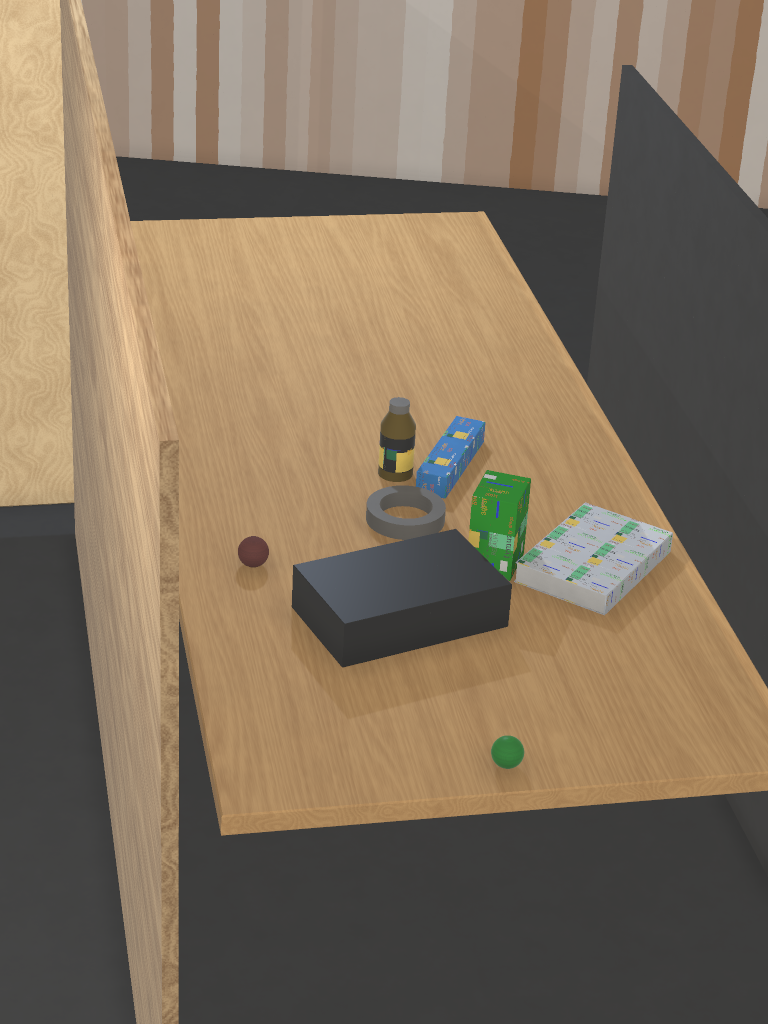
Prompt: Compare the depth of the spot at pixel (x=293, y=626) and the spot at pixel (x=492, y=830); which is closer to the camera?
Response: the spot at pixel (x=293, y=626)

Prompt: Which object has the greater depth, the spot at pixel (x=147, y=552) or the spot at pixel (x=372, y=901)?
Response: the spot at pixel (x=372, y=901)

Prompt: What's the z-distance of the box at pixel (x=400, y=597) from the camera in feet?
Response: 8.9ft

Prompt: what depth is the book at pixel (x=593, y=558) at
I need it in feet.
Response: 9.4ft

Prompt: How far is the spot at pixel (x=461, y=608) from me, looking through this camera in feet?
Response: 8.9ft

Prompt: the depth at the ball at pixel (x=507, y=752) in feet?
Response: 8.2ft

